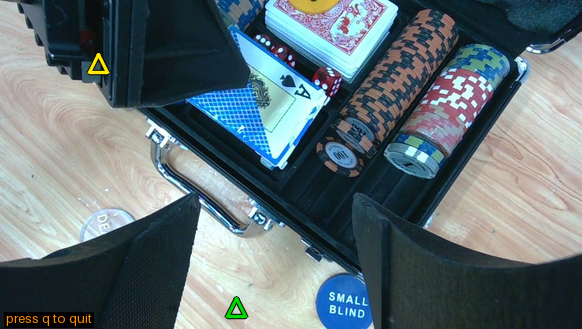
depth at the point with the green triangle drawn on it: 10 inches
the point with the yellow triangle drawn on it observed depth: 5 inches
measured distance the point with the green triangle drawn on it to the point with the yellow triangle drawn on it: 8 inches
